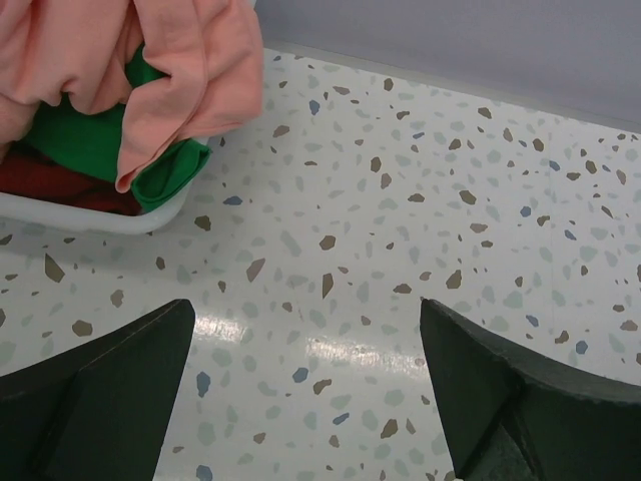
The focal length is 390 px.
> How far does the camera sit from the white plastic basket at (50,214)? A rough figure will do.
0.29 metres.
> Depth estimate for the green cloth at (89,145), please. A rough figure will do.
0.31 metres.
